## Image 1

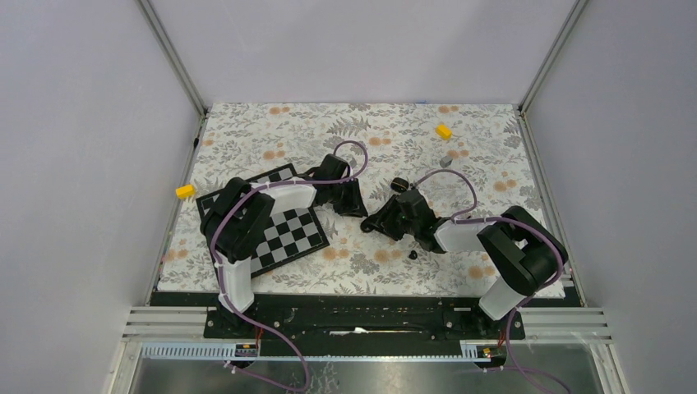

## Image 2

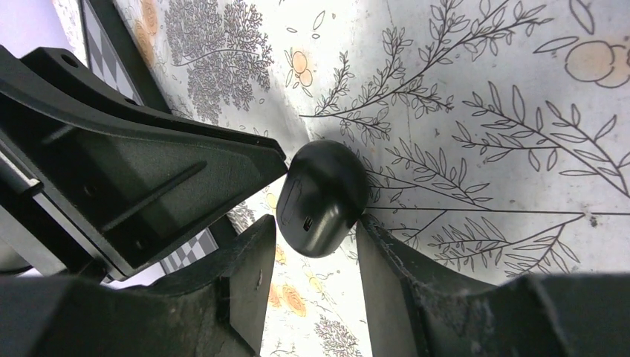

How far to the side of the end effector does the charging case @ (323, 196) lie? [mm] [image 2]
Right 3 millimetres.

